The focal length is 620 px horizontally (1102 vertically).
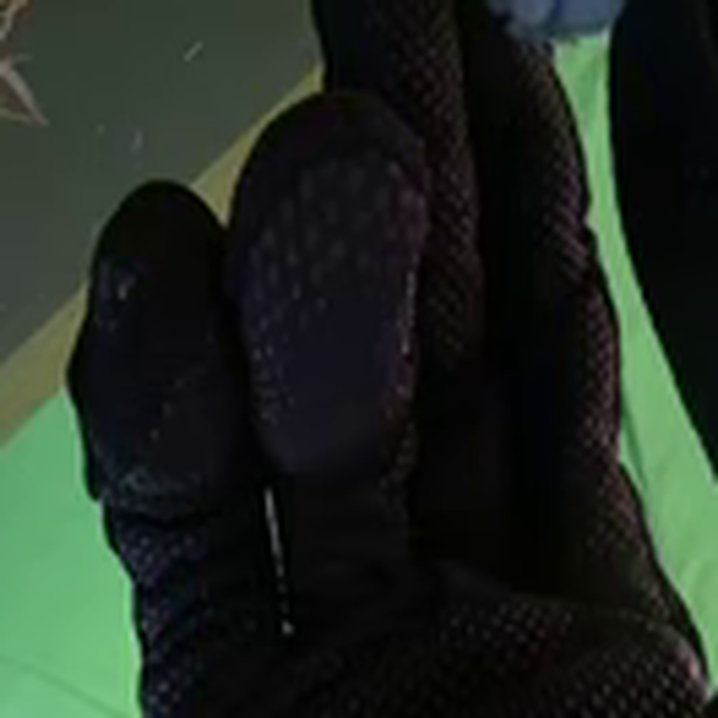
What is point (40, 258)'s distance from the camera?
0.822 feet

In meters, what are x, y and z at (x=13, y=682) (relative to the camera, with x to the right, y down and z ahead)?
(-0.434, 0.229, 0.783)

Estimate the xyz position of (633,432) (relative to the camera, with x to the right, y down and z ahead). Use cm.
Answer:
(42.6, 6.4, 93.0)

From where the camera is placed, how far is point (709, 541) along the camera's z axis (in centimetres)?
95.7

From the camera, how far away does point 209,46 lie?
0.750ft

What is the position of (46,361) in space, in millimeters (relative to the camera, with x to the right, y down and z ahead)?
(-176, 1, 354)

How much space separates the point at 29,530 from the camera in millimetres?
794

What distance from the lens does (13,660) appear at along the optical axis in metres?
0.78

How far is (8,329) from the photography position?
0.909 ft

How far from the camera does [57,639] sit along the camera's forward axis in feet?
2.61

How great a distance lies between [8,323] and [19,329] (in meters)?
0.01

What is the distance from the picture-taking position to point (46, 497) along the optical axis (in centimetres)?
80.1

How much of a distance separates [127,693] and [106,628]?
0.185ft

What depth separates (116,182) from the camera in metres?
0.25
